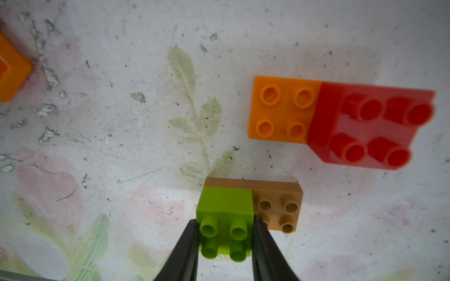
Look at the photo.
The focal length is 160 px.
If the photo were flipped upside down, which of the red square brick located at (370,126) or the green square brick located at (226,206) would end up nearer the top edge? the green square brick
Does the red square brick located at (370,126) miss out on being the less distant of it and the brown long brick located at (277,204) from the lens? no
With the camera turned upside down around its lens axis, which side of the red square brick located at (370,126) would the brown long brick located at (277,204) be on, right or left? right
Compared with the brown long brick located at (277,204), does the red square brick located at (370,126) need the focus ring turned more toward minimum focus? yes
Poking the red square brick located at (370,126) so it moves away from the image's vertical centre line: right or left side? left
